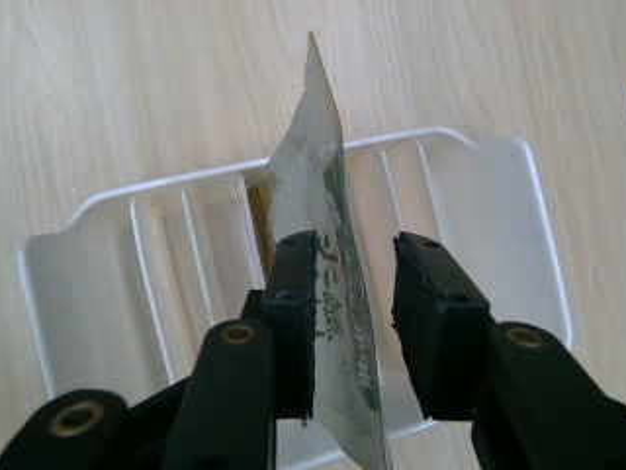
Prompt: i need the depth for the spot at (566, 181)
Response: 0.32 metres

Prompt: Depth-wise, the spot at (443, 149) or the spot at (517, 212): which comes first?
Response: the spot at (517, 212)

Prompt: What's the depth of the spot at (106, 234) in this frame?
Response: 0.26 metres

